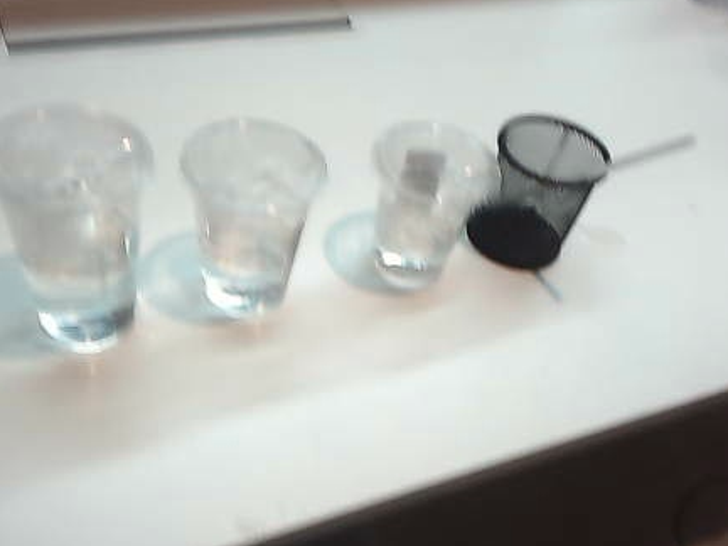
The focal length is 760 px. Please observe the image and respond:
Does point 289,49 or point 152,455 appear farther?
point 289,49

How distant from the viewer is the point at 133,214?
46.8 cm

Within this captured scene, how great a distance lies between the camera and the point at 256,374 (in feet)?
1.744

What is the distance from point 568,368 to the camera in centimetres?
58.8

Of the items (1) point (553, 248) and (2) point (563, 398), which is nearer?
(2) point (563, 398)

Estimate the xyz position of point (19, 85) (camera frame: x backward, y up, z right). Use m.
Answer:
(-0.718, 0.176, -0.323)

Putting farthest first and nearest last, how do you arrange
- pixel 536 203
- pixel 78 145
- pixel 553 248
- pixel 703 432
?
pixel 703 432
pixel 553 248
pixel 536 203
pixel 78 145

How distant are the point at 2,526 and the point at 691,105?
0.828 metres

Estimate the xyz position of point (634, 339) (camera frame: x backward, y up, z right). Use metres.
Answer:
(-0.622, -0.054, 0.217)

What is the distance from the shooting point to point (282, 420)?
50.9cm

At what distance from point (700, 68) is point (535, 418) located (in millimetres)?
630

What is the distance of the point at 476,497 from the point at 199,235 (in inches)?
38.42

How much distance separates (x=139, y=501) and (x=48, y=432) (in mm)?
77

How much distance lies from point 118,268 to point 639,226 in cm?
48.4

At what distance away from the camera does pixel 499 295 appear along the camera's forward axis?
0.632 meters

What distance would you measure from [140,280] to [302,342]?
0.436ft

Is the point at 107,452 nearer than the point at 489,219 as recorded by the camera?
Yes

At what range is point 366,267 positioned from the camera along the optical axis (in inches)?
24.71

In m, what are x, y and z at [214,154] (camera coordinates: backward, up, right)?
(-0.497, 0.077, -0.097)

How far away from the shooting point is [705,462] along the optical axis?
149.0 cm

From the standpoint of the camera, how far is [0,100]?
0.697 m

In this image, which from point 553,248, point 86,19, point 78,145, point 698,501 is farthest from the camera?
point 698,501

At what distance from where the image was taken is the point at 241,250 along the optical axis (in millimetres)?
507
